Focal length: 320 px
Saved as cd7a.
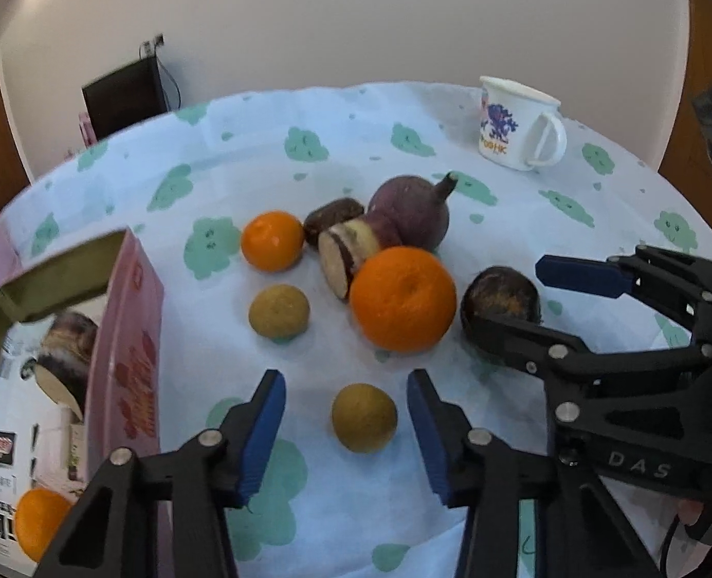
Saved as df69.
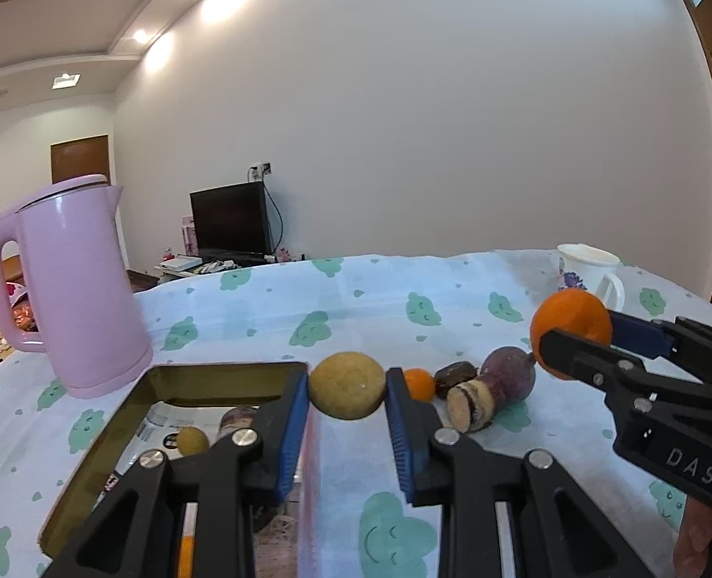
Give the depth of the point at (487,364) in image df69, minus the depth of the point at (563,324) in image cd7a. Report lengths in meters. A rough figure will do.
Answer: 0.08 metres.
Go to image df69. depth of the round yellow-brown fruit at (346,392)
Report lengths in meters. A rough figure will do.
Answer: 0.10 metres.
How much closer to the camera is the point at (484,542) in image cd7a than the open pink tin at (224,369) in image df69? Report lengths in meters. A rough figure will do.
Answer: 0.19 metres.
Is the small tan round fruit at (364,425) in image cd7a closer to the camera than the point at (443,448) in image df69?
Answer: No.
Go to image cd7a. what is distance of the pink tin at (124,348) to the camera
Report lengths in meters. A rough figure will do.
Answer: 0.11 metres.
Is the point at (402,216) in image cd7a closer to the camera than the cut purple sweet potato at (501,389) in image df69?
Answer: Yes.
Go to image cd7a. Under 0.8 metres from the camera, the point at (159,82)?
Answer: No.
